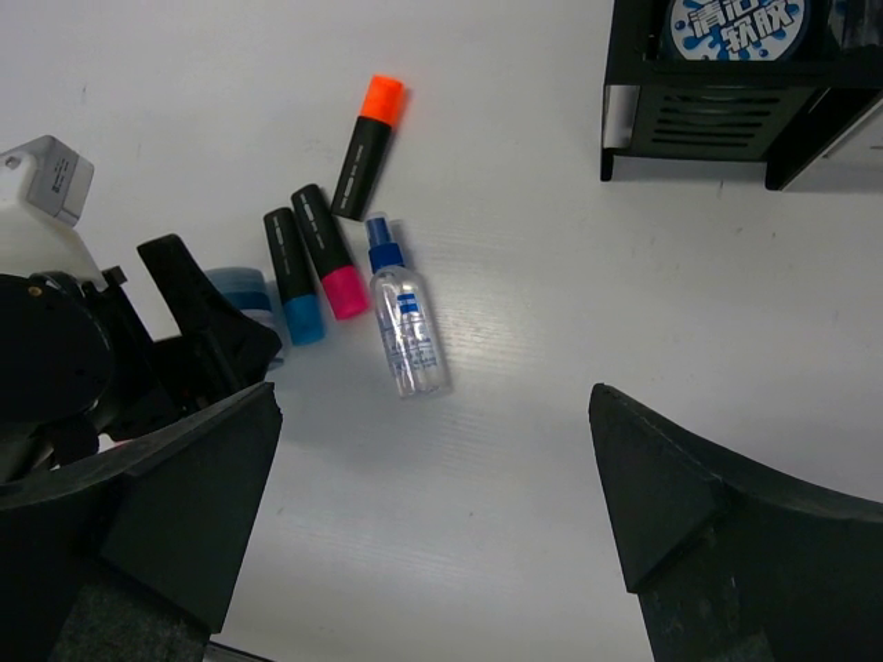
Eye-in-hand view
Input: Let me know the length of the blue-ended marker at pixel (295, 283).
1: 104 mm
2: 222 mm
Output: 1: 104 mm
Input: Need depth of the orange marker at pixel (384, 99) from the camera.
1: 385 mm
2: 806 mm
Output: 1: 385 mm
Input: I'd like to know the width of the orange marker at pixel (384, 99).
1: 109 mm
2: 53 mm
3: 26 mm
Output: 3: 26 mm
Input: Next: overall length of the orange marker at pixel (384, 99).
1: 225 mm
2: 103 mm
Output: 2: 103 mm
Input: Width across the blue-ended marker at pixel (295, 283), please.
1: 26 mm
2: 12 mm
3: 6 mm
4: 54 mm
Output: 1: 26 mm
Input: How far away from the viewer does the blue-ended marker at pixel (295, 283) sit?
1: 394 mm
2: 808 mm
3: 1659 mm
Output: 1: 394 mm
